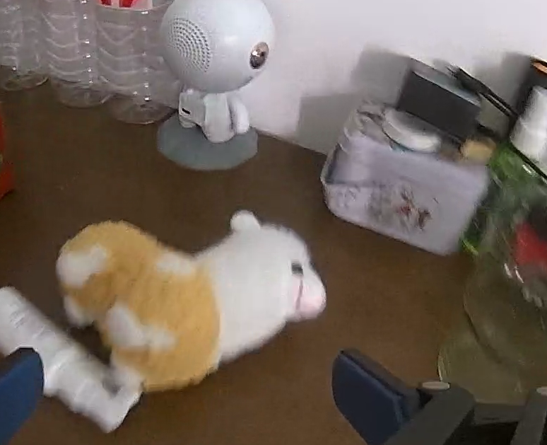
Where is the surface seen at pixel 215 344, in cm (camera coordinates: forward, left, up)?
(23.9, 2.6, -5.7)

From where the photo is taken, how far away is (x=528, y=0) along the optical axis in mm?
311

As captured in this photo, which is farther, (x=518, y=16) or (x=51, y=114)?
(x=51, y=114)

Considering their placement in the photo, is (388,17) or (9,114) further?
(9,114)

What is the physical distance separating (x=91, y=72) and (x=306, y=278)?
0.28m

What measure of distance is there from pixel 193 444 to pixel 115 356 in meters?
0.06

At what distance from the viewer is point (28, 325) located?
24.2cm

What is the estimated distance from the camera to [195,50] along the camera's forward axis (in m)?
0.35

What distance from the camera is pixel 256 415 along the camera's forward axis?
256 millimetres

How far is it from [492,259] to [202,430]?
0.17 m

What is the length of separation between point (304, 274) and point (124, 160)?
0.659 ft

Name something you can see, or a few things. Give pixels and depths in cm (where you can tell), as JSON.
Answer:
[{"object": "plush dog", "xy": [184, 301], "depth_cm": 23.4}, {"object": "white robot speaker", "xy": [216, 67], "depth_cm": 35.2}, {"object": "tin box", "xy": [396, 194], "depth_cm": 35.2}, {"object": "glass jar", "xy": [538, 286]}, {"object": "white spray bottle", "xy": [57, 350], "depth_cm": 23.6}]

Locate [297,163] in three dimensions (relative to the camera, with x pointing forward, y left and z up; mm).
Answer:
(426, -20, 47)

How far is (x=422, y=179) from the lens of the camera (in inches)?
13.42

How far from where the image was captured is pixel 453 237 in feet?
1.18

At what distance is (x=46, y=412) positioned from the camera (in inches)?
9.29

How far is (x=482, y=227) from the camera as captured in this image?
356 millimetres

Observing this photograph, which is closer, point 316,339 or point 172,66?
point 316,339
